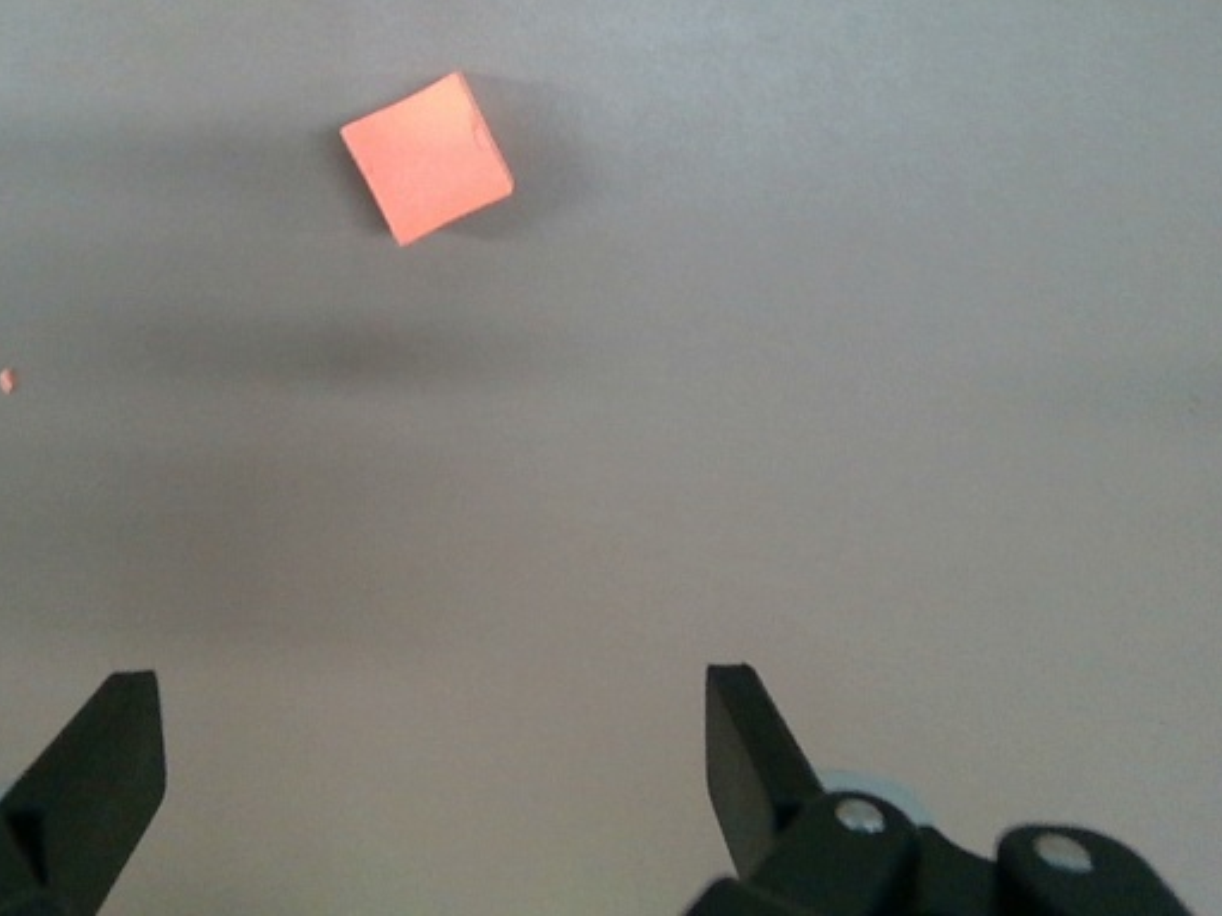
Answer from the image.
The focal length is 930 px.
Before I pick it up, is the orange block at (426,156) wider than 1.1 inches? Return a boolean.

True

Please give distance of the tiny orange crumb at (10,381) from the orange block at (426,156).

294 millimeters.

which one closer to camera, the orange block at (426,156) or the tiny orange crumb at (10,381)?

The orange block.

